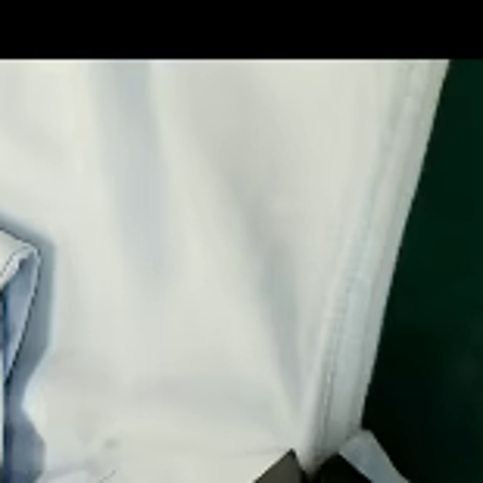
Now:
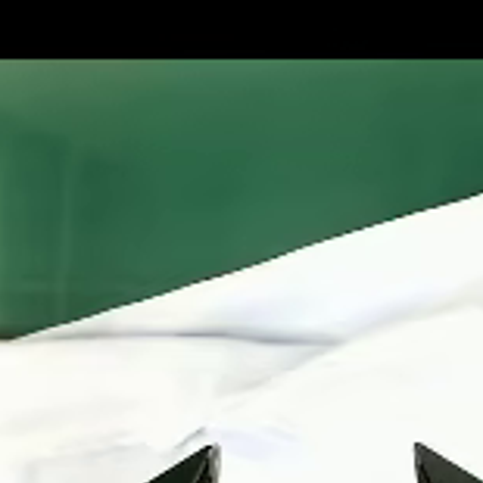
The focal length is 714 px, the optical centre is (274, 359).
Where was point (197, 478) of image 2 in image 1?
on the gripper
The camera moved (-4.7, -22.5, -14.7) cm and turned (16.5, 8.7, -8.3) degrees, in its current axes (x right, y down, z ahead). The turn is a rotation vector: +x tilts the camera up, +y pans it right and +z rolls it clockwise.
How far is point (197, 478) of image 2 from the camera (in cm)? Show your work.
In image 1: it moves with the camera, so can't triangulate
Depth by eye ~ 14.7 cm
